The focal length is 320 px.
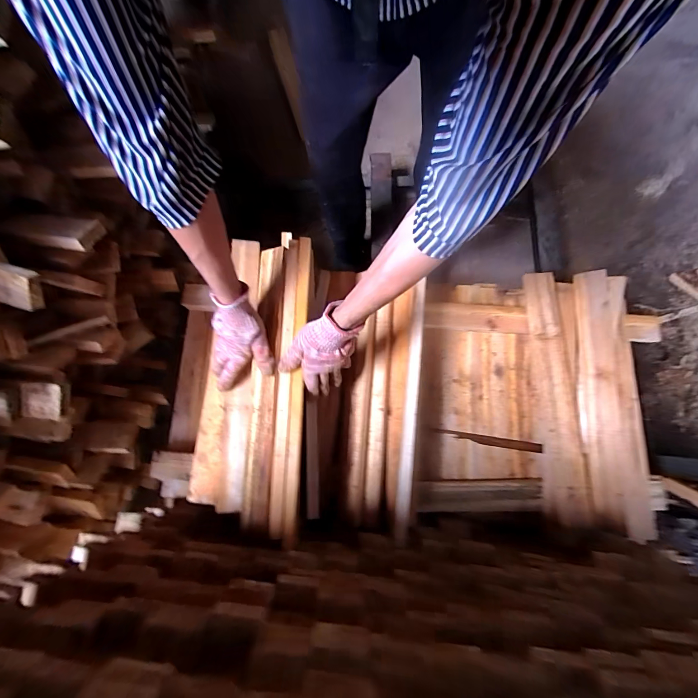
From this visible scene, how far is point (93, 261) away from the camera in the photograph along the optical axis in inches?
21.10

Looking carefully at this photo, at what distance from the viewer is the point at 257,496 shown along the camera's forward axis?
0.510m

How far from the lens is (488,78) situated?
0.609 feet

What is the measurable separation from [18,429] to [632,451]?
3.464 ft

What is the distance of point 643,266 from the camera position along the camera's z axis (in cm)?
101.5

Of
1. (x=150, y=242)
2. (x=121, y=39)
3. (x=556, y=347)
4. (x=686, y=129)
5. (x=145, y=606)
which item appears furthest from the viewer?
(x=686, y=129)

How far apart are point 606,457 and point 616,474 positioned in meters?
0.035

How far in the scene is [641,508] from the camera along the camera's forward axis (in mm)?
583

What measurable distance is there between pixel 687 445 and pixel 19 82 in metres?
1.578

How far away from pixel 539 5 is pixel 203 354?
74.8 cm

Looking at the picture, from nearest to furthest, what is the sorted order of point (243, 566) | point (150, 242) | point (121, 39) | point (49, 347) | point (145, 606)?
point (121, 39)
point (145, 606)
point (243, 566)
point (49, 347)
point (150, 242)

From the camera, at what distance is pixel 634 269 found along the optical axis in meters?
1.017

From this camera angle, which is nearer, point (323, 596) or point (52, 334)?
point (323, 596)

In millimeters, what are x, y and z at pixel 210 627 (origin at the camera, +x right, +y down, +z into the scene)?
(-134, 270, 311)

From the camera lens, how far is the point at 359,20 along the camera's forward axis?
393 mm

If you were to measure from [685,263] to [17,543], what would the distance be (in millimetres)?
1756

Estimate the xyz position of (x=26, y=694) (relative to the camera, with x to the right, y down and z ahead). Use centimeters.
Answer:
(-24.3, 26.1, 24.3)

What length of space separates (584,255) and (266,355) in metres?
1.059

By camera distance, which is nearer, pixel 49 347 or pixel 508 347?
pixel 49 347

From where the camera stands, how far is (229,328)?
19.98 inches

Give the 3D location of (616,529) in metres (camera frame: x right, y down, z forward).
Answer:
(0.473, 0.319, 0.568)

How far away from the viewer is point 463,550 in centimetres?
52.8

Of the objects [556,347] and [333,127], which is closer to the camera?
[333,127]
